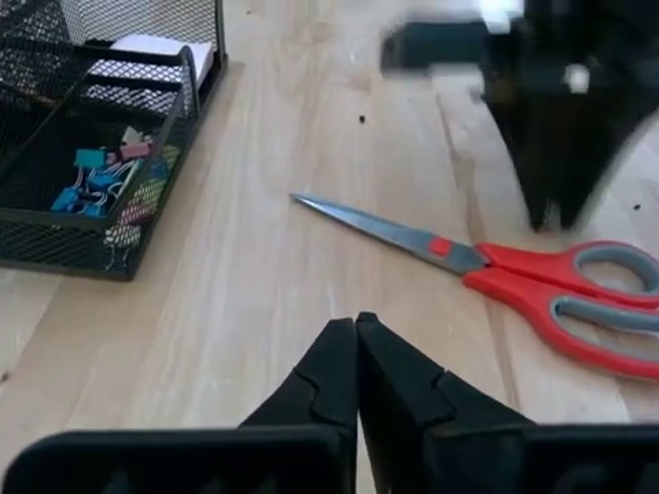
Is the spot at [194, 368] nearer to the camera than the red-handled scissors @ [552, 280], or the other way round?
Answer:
the spot at [194, 368]
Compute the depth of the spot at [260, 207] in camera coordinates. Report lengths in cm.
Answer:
23.4 cm
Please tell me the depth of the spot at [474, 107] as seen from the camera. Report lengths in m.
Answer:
0.323 m
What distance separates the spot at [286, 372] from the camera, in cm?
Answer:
17.5 cm
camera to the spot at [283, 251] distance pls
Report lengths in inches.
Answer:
8.5 in
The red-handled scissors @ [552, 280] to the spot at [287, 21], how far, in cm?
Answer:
31.5 cm
